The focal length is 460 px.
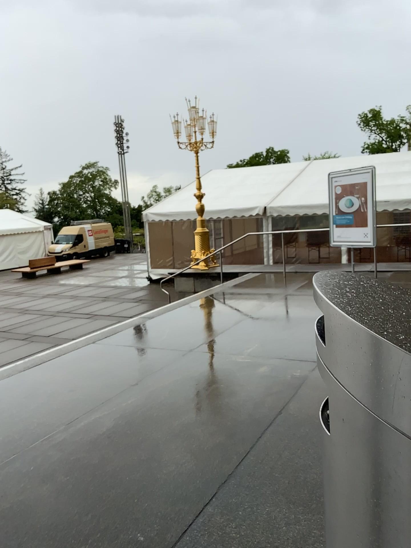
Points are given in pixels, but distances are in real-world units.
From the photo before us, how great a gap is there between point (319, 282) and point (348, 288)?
0.07m

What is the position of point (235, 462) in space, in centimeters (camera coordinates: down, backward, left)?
(109, -263, -17)

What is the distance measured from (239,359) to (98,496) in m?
2.15

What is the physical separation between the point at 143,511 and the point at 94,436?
3.00ft

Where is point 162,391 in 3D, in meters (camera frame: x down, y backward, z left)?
(0.97, -3.72, 0.35)

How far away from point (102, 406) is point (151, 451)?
84 cm

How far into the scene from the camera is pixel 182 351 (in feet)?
15.5

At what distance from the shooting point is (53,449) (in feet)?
9.58

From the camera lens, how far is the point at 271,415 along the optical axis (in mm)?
3184

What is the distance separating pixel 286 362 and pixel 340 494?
3444 mm

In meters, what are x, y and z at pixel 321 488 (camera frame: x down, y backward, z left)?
(1.09, -2.31, -0.58)

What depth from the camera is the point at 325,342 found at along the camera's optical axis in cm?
89

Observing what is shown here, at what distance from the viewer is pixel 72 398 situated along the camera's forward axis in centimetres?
370

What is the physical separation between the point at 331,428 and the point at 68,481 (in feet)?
6.82

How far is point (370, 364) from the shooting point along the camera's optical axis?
0.77 meters

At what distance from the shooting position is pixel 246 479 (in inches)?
96.7

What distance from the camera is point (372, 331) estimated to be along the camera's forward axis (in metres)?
0.78

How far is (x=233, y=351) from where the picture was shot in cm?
460
